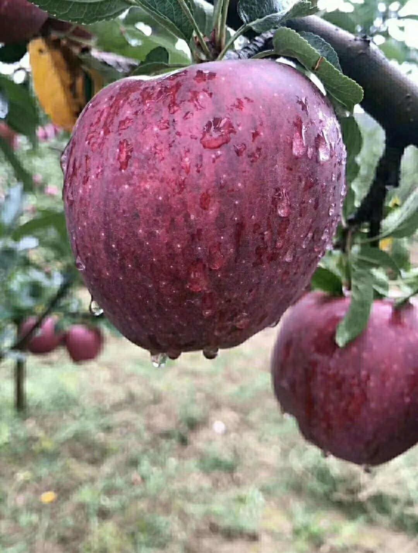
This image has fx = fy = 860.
Taking the apple with water droplets at (203, 199) as the reference, the yellow leaf at (57, 81) is farther away by 12.0 centimetres.
In camera coordinates, the spot at pixel (268, 213) has a depth of 25.0 centimetres.
The photo places the spot at pixel (108, 120) at a depth of 25.0 centimetres.
Seen from the camera, the spot at pixel (210, 74) lies at a depth of 24.9 centimetres.
